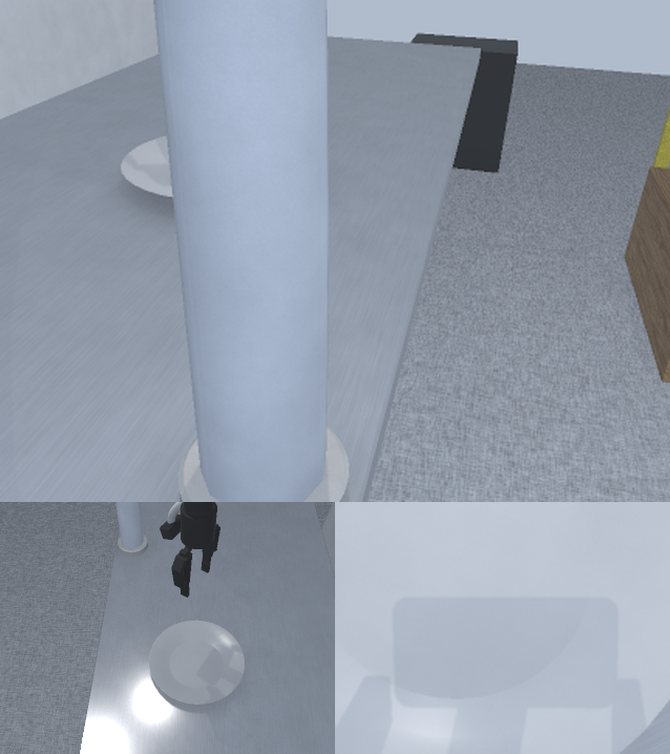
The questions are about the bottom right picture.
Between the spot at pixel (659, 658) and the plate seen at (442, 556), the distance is 10.5 cm.
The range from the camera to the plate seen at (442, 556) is 33.2 cm.
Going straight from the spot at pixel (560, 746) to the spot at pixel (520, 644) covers 5.1 cm.
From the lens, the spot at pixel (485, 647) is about 34.6 cm away.
